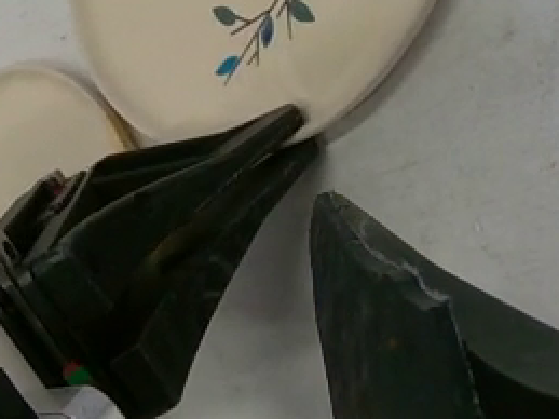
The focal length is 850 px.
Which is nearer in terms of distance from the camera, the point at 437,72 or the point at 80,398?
the point at 80,398

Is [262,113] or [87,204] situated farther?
[262,113]

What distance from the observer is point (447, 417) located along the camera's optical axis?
83 mm

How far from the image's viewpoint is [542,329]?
9.4 centimetres

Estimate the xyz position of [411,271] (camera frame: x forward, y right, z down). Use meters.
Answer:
(0.110, 0.016, 0.007)

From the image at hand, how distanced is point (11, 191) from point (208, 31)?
0.527 feet

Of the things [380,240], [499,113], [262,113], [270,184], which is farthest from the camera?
[262,113]

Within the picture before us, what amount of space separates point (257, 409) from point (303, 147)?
10.6 cm

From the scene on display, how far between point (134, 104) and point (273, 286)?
0.359 ft

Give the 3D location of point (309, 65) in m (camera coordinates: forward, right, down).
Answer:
(0.317, 0.011, -0.054)

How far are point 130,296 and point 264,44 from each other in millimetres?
127

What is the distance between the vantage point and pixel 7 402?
18.0cm

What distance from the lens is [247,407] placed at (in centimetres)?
34.5

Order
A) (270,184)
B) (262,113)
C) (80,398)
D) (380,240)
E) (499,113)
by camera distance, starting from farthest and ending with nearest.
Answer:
1. (262,113)
2. (270,184)
3. (499,113)
4. (80,398)
5. (380,240)

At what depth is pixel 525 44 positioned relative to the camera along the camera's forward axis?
0.268 meters

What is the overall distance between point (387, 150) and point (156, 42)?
0.128 m

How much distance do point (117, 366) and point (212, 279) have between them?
51mm

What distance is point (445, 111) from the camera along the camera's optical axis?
28.6 centimetres

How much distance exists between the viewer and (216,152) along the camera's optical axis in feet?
0.980

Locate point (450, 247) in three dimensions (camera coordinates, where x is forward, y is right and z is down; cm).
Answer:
(28.7, 5.5, 1.2)

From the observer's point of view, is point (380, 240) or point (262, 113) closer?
point (380, 240)

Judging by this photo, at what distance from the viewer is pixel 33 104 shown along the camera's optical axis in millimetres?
429

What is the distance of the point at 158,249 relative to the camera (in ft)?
0.874
